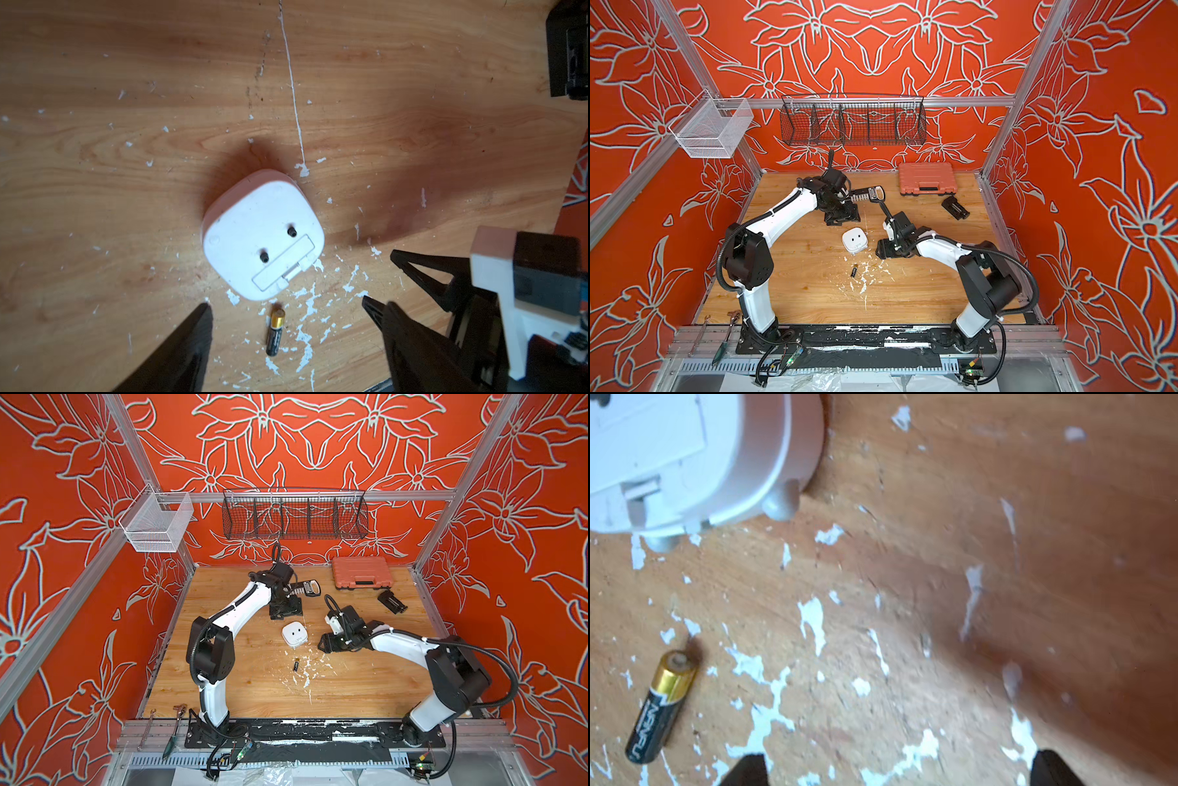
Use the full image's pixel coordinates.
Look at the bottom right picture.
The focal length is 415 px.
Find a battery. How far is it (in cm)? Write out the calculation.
Pixel: (662, 710)
Opposite edges: (639, 764), (686, 648)
Size in pixels = sqrt((686 - 639)^2 + (764 - 648)^2) = 125 px
Physical size ≈ 5.3 cm
Depth = focal length * physical size / size in pixels = 415 * 5.3 / 125 = 17.6 cm
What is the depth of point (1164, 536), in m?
0.105
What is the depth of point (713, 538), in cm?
16.9
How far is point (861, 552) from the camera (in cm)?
14.1
